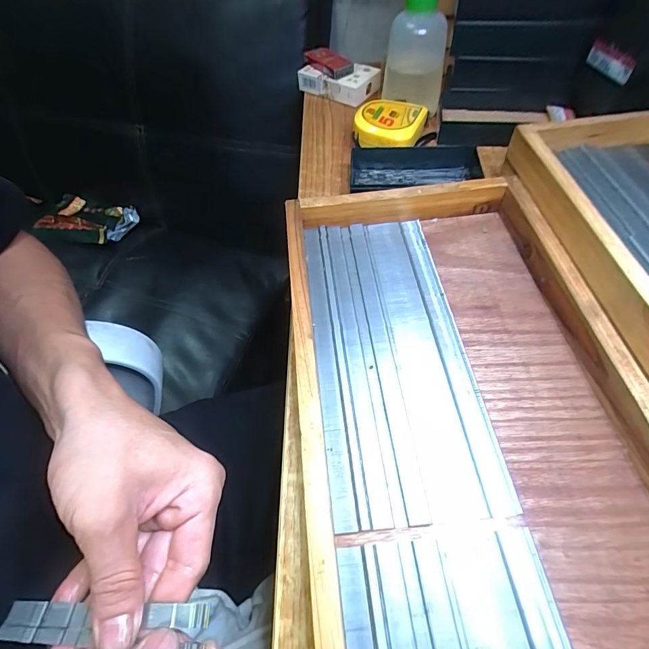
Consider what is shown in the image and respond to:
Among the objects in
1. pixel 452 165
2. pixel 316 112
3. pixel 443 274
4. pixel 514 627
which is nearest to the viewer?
pixel 514 627

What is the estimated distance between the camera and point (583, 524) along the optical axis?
202mm

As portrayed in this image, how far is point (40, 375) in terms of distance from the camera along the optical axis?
245mm

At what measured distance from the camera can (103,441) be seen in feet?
0.66

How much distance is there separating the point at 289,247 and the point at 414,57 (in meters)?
0.30

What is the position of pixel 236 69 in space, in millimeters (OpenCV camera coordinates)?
(-162, -470, 702)

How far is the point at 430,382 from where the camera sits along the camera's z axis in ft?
0.82

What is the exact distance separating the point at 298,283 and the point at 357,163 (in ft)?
0.60

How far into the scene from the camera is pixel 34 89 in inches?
33.85

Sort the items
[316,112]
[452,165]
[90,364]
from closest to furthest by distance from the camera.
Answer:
[90,364] < [452,165] < [316,112]

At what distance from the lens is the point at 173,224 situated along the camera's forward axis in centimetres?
103.5

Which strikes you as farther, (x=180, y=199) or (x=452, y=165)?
(x=180, y=199)

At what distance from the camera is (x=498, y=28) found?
0.38m

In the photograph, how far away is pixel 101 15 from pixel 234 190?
15.40 inches

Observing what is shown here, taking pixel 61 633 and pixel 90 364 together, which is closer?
pixel 61 633

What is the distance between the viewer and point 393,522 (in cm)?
20.7

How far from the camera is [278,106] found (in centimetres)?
64.3

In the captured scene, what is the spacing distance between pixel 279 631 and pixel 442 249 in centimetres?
28.0

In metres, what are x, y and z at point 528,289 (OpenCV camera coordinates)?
(0.157, -0.027, 0.292)

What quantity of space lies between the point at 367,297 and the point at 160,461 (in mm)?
177

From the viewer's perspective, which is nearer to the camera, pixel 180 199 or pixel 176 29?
pixel 176 29

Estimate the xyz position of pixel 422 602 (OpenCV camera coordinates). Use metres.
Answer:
(0.048, 0.137, 0.187)

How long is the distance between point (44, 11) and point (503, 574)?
120.7 cm
